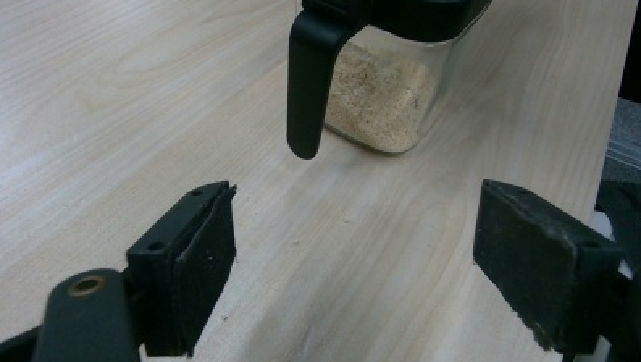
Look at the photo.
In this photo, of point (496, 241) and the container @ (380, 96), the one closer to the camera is point (496, 241).
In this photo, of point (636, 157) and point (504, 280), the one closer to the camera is point (504, 280).
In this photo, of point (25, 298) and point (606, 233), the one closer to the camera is point (25, 298).
